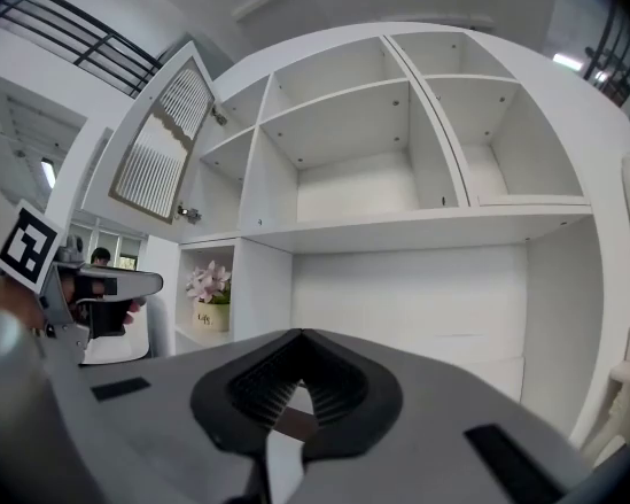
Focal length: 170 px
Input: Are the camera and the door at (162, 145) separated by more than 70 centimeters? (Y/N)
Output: N
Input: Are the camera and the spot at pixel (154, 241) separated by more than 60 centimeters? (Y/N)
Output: Y
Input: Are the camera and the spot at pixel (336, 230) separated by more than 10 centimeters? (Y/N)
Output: Y
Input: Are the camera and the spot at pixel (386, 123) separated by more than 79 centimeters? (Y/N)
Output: N
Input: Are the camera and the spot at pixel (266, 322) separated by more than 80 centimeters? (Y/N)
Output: N
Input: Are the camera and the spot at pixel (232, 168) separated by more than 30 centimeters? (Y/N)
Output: Y
